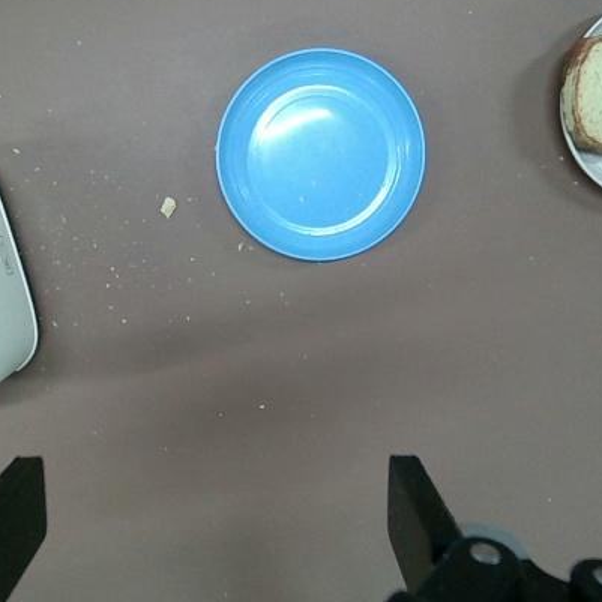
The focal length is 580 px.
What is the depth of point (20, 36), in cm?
55.5
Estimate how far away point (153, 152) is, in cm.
57.0
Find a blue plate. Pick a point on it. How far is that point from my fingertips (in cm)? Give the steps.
Where the fingertips would meet: at (219, 467), depth ≈ 16.4 cm
Blue plate: at (322, 132), depth ≈ 56.3 cm
Ahead = object depth - fingertip depth = 56.3 - 16.4 = 39.9 cm
Right of the fingertips ≈ 7.5 cm
Down from the fingertips ≈ -17.3 cm
Total distance = √(ahead² + right² + down²) = √(39.9² + 7.5² + (-17.3)²) = 44.1 cm
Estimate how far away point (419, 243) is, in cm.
58.5
